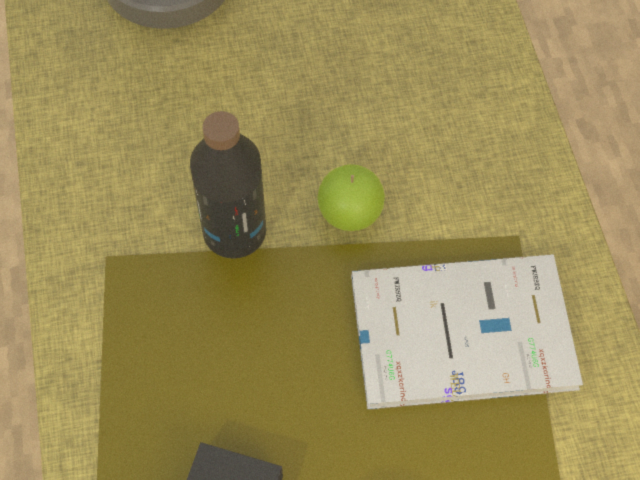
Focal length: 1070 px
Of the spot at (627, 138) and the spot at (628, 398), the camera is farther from the spot at (627, 138).
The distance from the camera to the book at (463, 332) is 38.1 in.
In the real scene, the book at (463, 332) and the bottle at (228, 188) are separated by 9.9 in, point to point.
